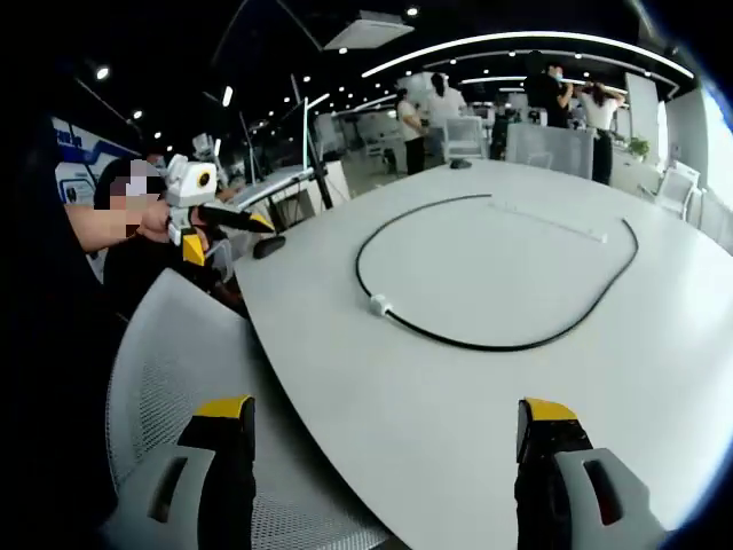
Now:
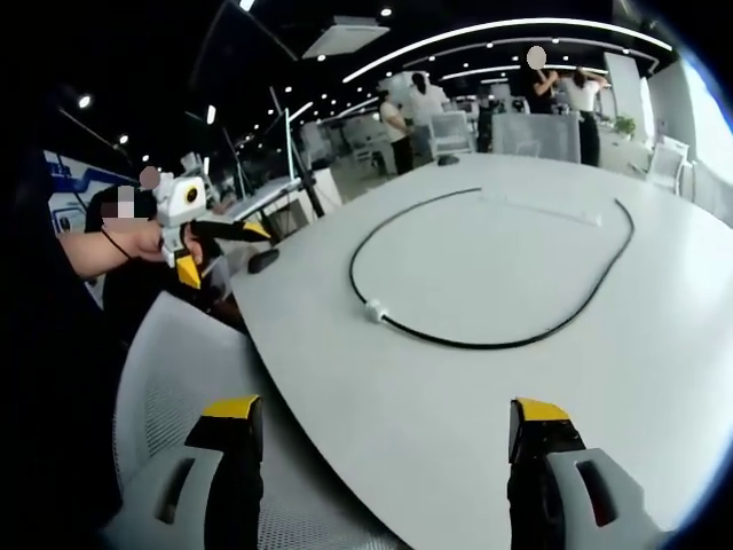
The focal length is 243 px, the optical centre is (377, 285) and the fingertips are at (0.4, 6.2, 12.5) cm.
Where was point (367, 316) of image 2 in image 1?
[371, 310]
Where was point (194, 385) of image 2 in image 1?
[191, 367]
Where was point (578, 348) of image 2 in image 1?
[578, 357]
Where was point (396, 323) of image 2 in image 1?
[400, 319]
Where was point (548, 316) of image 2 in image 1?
[548, 324]
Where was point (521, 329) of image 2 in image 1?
[522, 334]
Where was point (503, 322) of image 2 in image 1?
[504, 325]
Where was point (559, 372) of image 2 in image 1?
[558, 378]
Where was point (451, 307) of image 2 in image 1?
[455, 306]
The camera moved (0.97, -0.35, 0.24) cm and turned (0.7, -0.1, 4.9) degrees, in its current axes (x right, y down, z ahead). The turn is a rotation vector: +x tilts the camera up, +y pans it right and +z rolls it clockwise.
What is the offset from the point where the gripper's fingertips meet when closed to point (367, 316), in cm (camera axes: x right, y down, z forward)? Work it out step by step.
Match in image 1: (371, 310)
Lens distortion: small
With the camera's turn undone = (371, 310) rotated by (-0.7, 0.1, -4.9) degrees = (374, 313)
Shift in x = 374 − 367 = 7 px, too small to triangulate
Depth ≈ 33.5 cm
Right of the camera = (x − centre x) × depth ÷ focal length = (367 − 377) × 33.5 ÷ 243 = -1.4 cm
Down from the camera = (y − centre y) × depth ÷ focal length = (316 − 285) × 33.5 ÷ 243 = 4.3 cm
From the fingertips = (right, down, depth) − fingertips = (-1.4, 4.3, 33.5) − (0.4, 6.2, 12.5) = (-1.8, -1.9, 21.0) cm
Is that point where the fingertips would close? no
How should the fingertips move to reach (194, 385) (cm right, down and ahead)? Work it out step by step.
Match in image 1: (191, 367)
Lens distortion: too large to triangulate
Depth ≈ 22.1 cm
Right of the camera ≈ -23.1 cm
Down from the camera ≈ 12.6 cm
From the fingertips = (right, down, depth) − fingertips = (-23.1, 12.6, 22.1) − (0.4, 6.2, 12.5) = (-23.5, 6.4, 9.6) cm
Is that point where the fingertips would close? no
